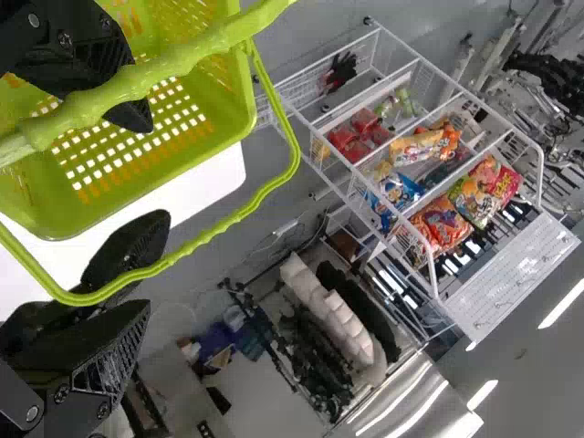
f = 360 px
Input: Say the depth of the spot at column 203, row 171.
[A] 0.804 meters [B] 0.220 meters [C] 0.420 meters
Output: A
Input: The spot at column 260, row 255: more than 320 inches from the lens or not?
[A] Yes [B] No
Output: B
